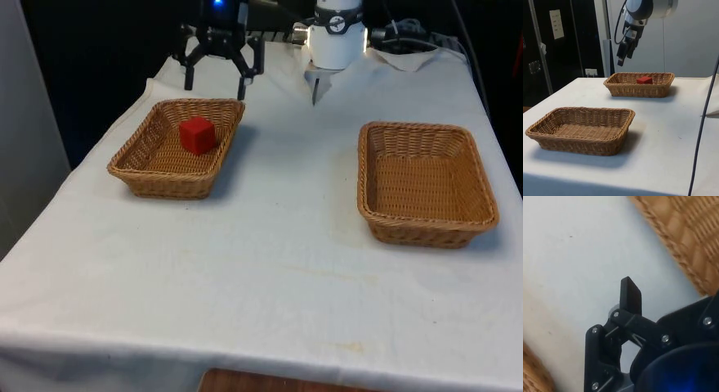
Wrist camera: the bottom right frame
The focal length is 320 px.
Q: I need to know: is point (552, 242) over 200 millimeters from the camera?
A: Yes.
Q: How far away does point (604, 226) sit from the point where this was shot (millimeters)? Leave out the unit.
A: 408
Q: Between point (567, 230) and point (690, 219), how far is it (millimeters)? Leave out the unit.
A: 156
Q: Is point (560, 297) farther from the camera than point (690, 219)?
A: Yes.
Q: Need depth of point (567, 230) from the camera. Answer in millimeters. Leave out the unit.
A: 417
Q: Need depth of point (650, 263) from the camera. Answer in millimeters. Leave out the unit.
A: 411
